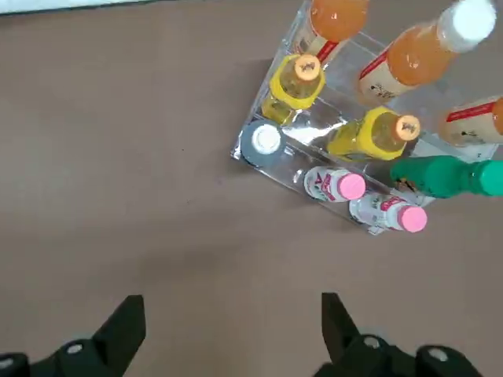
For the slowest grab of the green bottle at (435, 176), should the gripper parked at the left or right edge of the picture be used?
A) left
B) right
A)

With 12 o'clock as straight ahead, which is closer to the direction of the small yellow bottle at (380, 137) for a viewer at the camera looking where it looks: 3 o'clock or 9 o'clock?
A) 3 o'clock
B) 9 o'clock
A)

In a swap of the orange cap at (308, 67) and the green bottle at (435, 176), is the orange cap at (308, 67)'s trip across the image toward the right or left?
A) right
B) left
A)

